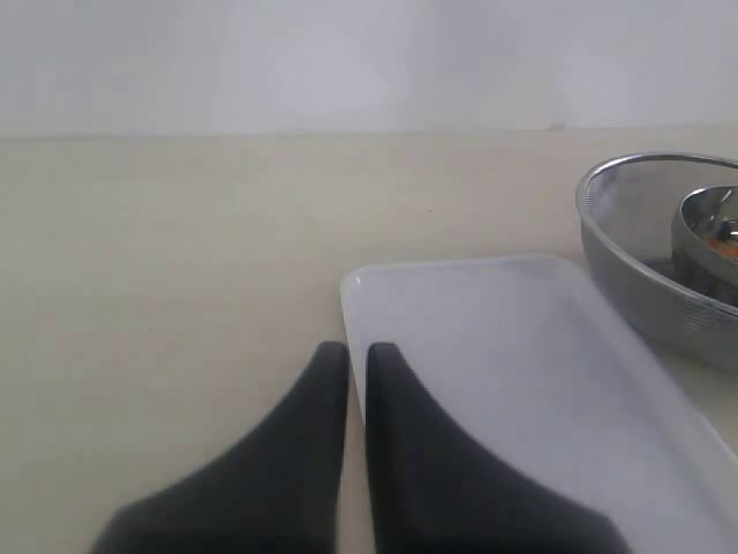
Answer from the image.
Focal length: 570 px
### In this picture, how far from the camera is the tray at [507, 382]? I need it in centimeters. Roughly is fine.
Somewhere near 36 cm.

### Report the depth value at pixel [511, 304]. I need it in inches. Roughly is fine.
17 in.

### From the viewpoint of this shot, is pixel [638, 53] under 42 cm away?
no

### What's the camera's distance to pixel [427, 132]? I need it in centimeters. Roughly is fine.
The camera is 70 cm from pixel [427, 132].

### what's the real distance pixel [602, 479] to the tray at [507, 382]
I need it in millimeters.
Looks like 76 mm.

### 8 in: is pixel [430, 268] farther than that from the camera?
yes

